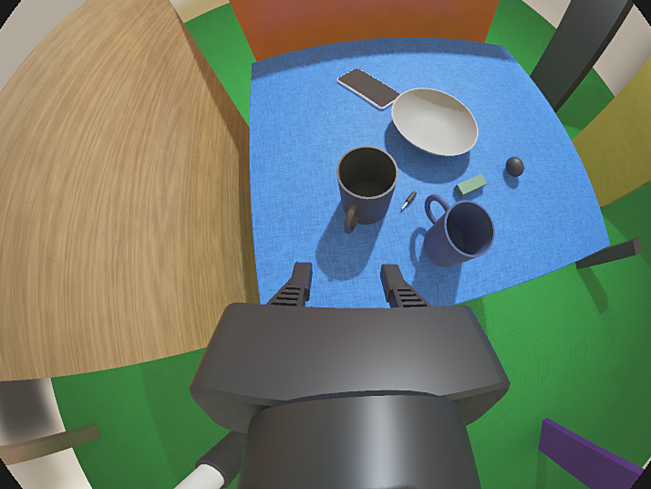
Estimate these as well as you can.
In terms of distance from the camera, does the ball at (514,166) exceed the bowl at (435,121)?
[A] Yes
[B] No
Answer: B
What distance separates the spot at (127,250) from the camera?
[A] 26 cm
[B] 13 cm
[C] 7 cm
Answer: A
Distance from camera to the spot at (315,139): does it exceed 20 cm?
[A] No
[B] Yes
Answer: B
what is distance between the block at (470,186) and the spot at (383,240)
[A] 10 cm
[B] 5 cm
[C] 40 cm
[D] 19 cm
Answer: D
